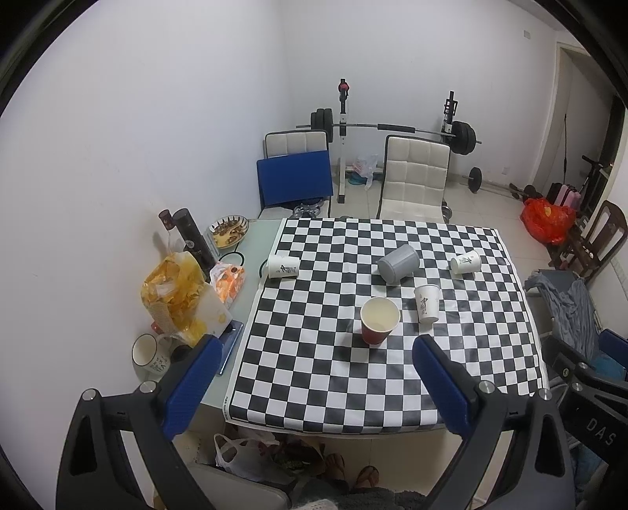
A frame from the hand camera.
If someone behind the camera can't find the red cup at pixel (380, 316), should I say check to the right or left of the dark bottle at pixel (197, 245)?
right
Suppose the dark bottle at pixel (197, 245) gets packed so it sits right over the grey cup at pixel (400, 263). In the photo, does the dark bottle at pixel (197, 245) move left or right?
right
